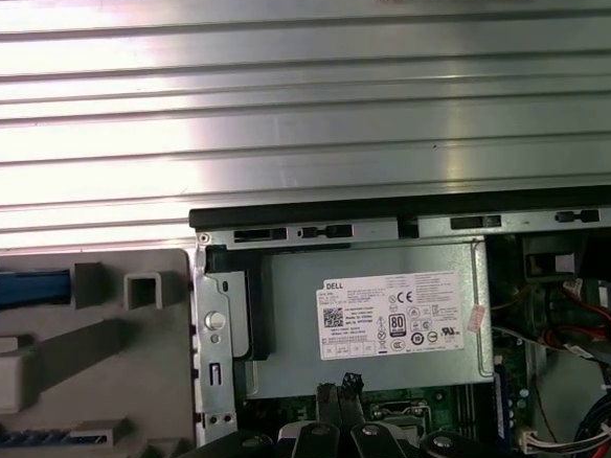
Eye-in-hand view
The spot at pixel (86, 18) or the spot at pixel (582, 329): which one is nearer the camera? Should be the spot at pixel (582, 329).
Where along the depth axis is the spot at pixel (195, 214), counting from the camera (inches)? Maybe 8.1 in.
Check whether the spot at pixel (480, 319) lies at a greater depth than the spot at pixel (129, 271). Nope.
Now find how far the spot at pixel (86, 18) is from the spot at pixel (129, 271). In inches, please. About 9.4 in.
